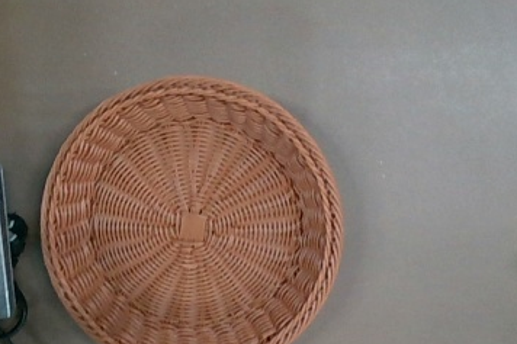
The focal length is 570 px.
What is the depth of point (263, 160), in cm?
56.2
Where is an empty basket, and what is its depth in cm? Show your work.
Position in the image: (192, 224)
Endpoints: (42, 226), (342, 226)
Size in pixels = 342 − 42 = 300 px
Physical size ≈ 28.7 cm
Distance = focal length × physical size ÷ size in pixels = 570 × 28.7 ÷ 300 = 54.5 cm
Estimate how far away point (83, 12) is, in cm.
55.9
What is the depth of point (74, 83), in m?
0.573
